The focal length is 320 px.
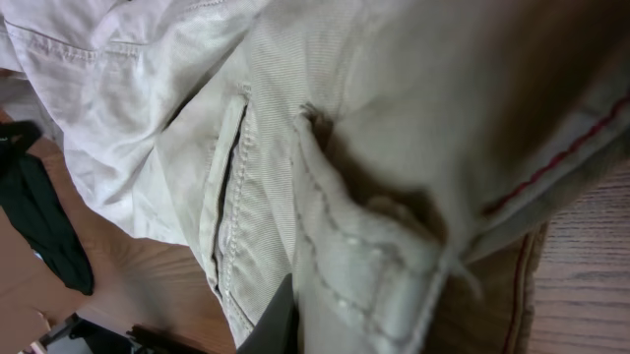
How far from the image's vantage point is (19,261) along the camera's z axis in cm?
67.7

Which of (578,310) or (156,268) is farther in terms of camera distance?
(156,268)

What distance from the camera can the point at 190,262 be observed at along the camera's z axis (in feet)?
1.319

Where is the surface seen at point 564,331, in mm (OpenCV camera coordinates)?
(152, 94, 191)

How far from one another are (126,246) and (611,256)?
556mm

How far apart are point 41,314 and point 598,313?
96.1 centimetres

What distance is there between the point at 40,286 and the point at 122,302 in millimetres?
244

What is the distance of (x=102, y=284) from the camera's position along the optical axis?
64.6cm

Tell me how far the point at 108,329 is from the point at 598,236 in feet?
3.185

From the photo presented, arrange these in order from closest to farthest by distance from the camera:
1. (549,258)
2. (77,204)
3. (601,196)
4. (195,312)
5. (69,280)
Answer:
1. (601,196)
2. (549,258)
3. (195,312)
4. (77,204)
5. (69,280)

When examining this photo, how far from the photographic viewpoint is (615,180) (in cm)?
14.8

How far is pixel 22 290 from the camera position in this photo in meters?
0.680

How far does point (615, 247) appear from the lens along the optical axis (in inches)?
6.27

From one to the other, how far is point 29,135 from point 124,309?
47.9 centimetres

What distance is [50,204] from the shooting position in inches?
22.45

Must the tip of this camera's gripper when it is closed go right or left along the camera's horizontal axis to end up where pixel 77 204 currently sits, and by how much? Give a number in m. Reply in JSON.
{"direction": "left", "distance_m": 0.389}

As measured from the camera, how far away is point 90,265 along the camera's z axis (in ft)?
2.078

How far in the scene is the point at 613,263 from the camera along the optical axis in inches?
6.40

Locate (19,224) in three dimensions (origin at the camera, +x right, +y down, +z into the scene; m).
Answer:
(-0.593, 0.099, 0.640)

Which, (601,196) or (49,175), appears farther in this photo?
(49,175)

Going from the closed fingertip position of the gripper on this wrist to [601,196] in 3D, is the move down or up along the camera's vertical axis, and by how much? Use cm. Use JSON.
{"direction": "up", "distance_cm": 2.5}

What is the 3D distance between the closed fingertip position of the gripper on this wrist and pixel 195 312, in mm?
438

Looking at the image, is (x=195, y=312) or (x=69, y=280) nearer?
(x=195, y=312)

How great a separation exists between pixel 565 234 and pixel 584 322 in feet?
0.194

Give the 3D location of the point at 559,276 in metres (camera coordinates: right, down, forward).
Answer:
(0.140, 0.057, 0.179)

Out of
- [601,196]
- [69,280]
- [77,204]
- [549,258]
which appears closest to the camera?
[601,196]

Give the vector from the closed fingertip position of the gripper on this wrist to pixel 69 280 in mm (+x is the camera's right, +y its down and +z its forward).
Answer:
(-519, 190, 582)
